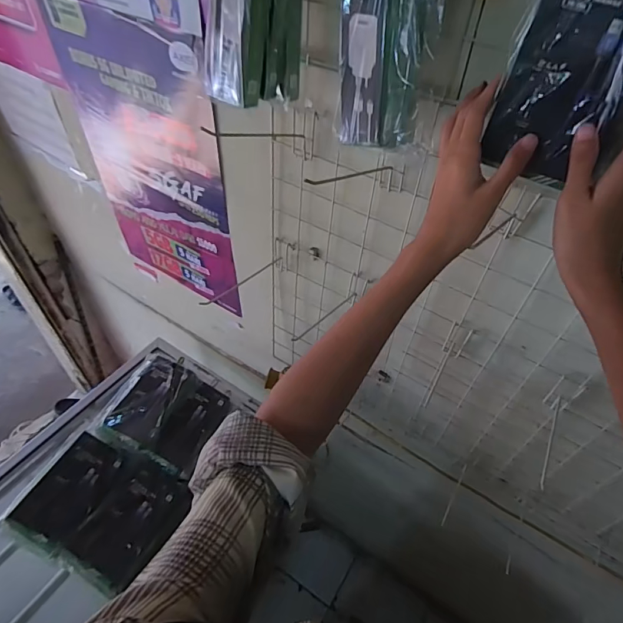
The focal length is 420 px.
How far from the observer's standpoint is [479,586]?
1.605 meters

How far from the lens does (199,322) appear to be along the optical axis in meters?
1.196

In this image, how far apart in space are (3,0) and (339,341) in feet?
3.229

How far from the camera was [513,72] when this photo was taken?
1.016 feet

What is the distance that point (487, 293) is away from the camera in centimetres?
57.3

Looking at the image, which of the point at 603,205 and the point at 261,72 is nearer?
the point at 603,205

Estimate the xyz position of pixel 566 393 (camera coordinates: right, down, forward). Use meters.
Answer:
(0.367, 0.117, 0.589)

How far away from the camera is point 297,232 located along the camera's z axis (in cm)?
70.7

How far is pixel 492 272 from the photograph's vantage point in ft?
1.804

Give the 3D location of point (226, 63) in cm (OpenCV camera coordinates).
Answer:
(-8.8, -25.8, 43.2)

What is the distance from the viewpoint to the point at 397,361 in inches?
30.34

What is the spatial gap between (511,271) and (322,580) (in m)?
1.482

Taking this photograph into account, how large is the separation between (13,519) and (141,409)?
0.224 m

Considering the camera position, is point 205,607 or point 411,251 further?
point 411,251

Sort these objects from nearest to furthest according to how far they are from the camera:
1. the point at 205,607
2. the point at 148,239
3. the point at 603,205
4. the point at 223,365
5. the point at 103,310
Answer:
the point at 205,607
the point at 603,205
the point at 148,239
the point at 223,365
the point at 103,310

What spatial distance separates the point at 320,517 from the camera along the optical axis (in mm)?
1633

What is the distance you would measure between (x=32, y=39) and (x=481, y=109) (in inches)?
36.22

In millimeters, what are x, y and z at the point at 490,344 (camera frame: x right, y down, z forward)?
(270, 49, 618)

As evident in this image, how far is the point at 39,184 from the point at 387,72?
119.9 cm

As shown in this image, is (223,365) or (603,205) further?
(223,365)

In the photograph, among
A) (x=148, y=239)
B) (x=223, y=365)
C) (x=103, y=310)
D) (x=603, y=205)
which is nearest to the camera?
(x=603, y=205)

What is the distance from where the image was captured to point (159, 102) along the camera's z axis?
71.0 cm

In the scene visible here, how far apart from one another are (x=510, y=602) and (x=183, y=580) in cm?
176.4
